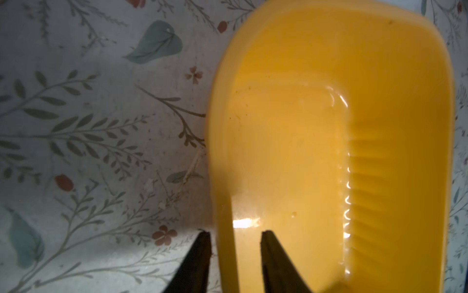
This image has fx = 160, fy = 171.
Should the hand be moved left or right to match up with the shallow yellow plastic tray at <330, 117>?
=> right
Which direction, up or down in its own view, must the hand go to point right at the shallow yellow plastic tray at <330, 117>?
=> up
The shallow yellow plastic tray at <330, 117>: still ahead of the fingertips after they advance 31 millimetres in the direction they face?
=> yes
